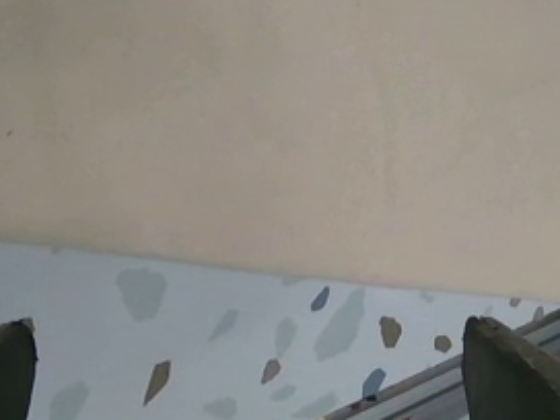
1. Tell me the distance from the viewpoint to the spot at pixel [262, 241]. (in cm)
29.7 centimetres
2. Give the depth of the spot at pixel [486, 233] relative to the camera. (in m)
0.371 metres
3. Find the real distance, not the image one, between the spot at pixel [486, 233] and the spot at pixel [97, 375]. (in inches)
7.4 inches
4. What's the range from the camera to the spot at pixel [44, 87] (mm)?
233 millimetres
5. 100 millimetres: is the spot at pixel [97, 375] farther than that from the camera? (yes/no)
yes
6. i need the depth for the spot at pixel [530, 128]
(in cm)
36.4 centimetres
